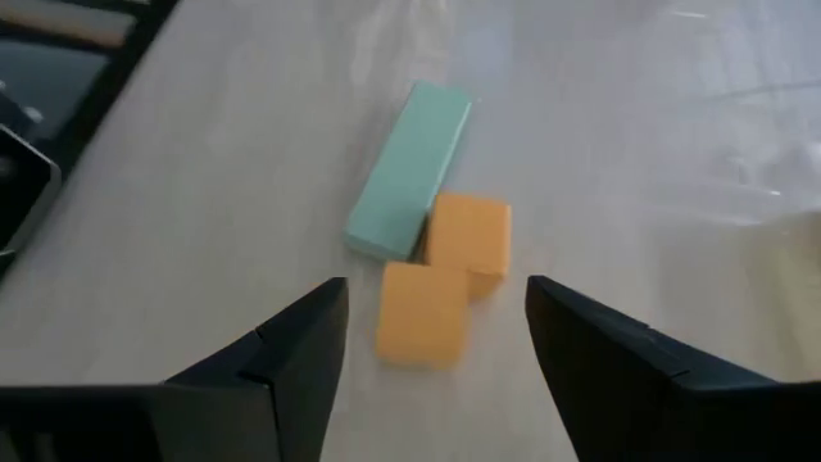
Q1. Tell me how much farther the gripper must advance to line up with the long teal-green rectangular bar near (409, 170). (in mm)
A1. 76 millimeters.

